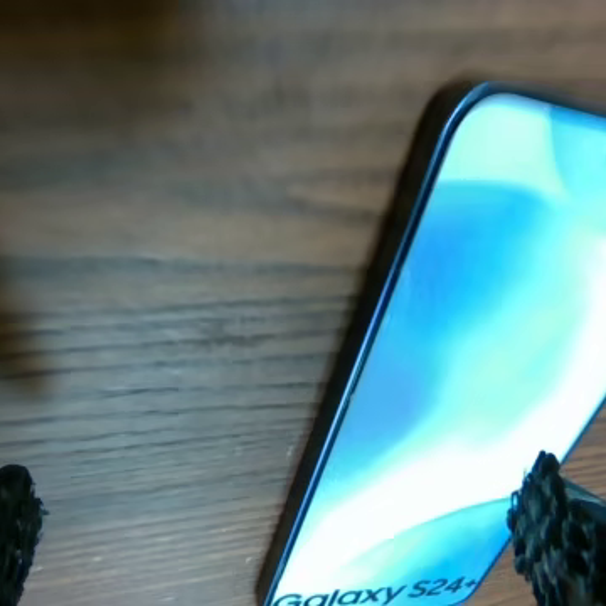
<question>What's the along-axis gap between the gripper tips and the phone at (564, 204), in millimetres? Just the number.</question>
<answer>32</answer>
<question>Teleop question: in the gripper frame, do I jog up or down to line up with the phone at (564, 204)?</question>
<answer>up</answer>
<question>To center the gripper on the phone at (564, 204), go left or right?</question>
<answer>right</answer>
